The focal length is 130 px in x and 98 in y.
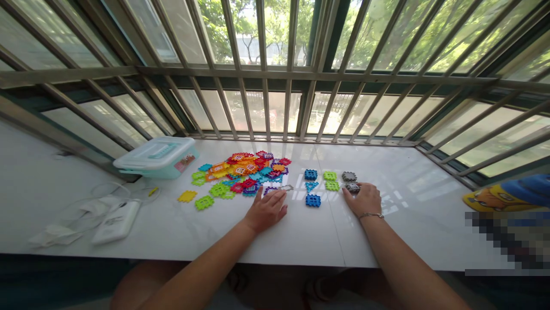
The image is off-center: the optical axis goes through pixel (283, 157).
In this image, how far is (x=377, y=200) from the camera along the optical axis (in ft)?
1.464

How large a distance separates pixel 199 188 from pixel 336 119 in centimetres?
563.4

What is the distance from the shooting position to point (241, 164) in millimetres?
596

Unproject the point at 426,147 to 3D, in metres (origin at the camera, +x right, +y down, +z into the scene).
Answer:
(0.844, -0.075, 0.784)

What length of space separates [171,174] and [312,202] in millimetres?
572

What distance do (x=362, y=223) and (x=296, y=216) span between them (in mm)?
204

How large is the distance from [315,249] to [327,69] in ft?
2.723

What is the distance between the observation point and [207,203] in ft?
1.546

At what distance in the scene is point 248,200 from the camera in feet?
1.610

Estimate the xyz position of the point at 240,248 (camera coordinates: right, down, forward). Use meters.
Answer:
(-0.109, 0.303, 0.334)

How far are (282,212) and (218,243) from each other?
0.184 meters

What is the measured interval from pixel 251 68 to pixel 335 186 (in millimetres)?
694

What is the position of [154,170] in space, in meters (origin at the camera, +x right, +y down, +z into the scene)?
(-0.467, 0.063, 0.480)

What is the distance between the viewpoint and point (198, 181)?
551 millimetres

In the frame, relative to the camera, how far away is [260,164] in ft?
2.045

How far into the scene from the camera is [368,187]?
0.476 meters

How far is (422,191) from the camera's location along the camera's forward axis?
83.4 cm

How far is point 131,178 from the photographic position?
547 mm
